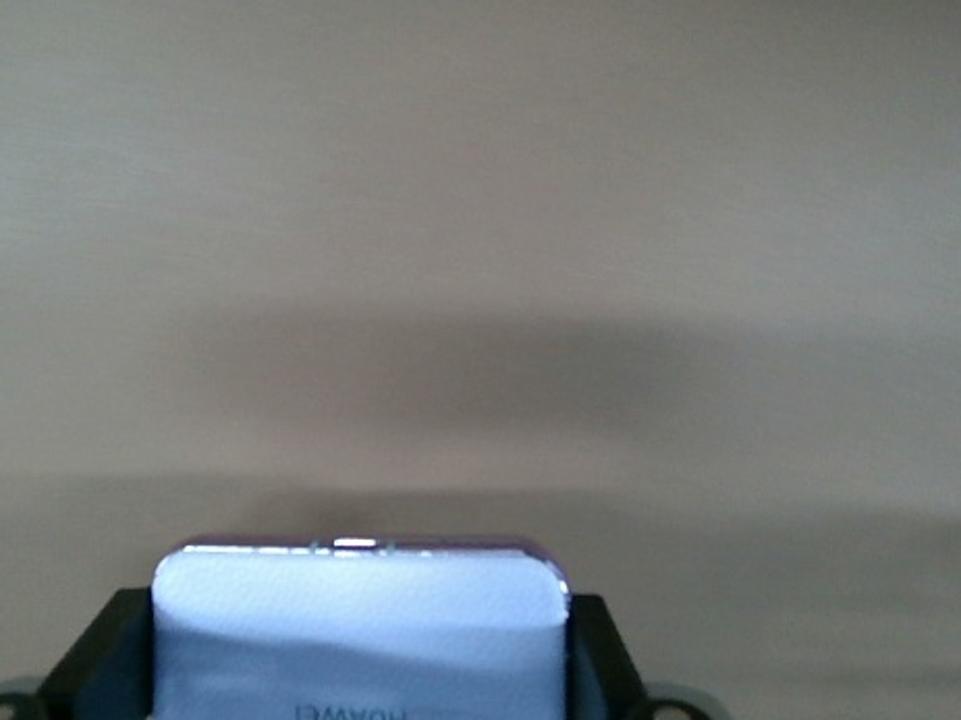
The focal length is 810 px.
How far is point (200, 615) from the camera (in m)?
0.141
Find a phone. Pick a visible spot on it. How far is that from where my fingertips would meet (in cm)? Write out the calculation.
Where the fingertips would meet: pixel (367, 623), depth ≈ 16.4 cm
Phone: pixel (347, 681), depth ≈ 14.0 cm
Forward = object depth − fingertip depth = 14.0 − 16.4 = -2.4 cm
Right of the fingertips ≈ -0.2 cm
Down from the fingertips ≈ 0.1 cm
Distance = √(forward² + right² + down²) = √((-2.4)² + (-0.2)² + 0.1²) = 2.4 cm
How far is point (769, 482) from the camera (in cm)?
22.6
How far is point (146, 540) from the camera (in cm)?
20.9
